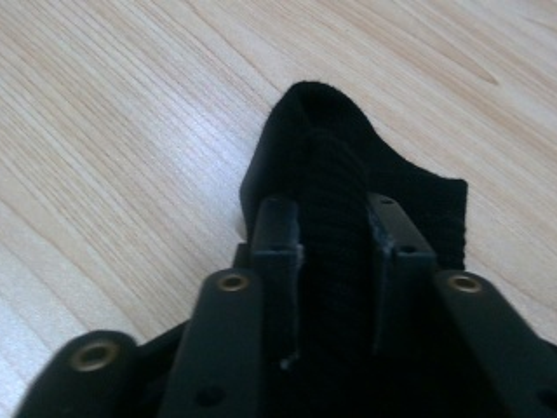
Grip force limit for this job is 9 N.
Q1. Checking: how far is the ribbed sock at x=329, y=164 from my camera right now?
A1. Roughly 8.8 cm.

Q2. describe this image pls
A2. A gripper's two jaws are closed around a dark, folded piece of fabric over a light wood-grain surface.

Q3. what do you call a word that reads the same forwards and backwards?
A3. It's called a palindrome.

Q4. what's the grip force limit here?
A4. The grip force limit is 9 N.

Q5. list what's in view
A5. A piece of folded knit fabric, two gripper fingers and a wood-grain surface.

Q6. Depth to the spot at x=256, y=195, please.
A6. Depth: 9.5 cm.

Q7. What's the distance from my viewpoint to the spot at x=514, y=23?
A7. Approximately 16.8 cm.

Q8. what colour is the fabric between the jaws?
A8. black

